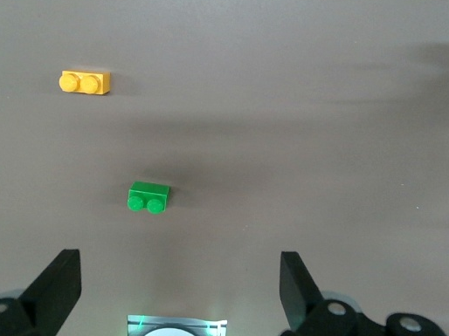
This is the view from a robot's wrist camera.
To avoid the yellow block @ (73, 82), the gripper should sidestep right.
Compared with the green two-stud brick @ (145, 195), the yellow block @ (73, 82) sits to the left in the photo.
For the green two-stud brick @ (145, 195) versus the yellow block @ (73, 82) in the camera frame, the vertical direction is down.
